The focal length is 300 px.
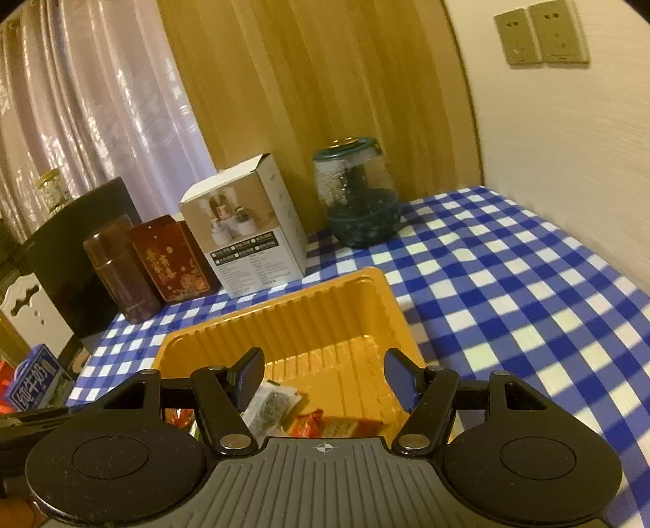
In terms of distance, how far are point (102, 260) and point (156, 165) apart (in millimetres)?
1017

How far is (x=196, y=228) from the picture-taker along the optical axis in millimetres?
426

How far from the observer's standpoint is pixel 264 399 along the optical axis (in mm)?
269

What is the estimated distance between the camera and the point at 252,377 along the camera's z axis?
0.367 feet

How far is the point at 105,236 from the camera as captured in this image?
0.448 m

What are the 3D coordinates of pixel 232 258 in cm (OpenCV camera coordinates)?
(-14.5, -3.4, 45.5)

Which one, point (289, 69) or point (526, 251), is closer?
point (526, 251)

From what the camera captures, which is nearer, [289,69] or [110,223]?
[289,69]

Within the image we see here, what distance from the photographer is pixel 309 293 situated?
319mm

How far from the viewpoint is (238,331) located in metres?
0.332

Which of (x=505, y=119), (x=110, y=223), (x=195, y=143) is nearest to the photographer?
(x=505, y=119)

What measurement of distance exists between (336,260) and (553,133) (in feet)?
1.322

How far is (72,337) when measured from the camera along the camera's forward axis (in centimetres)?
111.7

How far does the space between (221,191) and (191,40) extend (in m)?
0.315

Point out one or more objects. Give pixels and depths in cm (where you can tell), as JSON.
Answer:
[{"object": "red snack", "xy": [309, 423], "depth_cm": 23.4}, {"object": "clear packet", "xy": [272, 406]}]

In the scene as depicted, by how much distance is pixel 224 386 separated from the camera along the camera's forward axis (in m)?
0.092

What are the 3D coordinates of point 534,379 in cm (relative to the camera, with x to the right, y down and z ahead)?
(18.6, 8.8, 21.3)

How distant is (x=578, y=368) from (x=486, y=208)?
355mm
